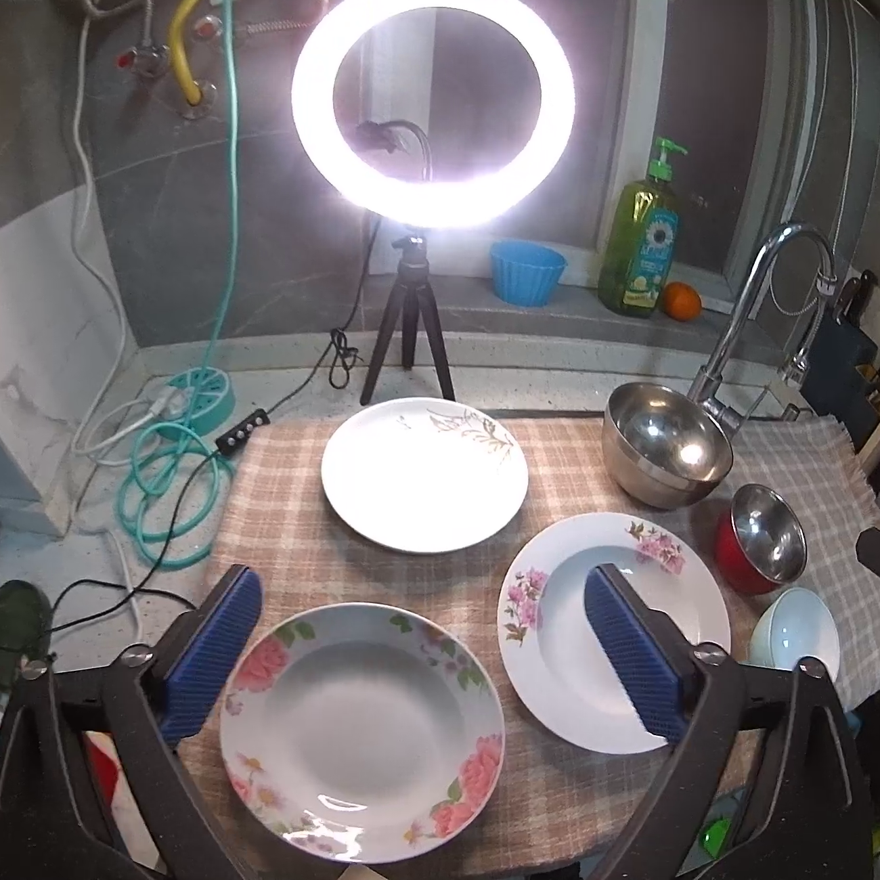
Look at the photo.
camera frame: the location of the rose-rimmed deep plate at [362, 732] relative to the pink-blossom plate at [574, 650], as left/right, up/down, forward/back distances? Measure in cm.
15.4 cm to the left; 3.8 cm down; 4.2 cm back.
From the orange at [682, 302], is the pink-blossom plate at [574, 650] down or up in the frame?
Down.
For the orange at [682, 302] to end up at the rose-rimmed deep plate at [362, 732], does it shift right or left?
Left.
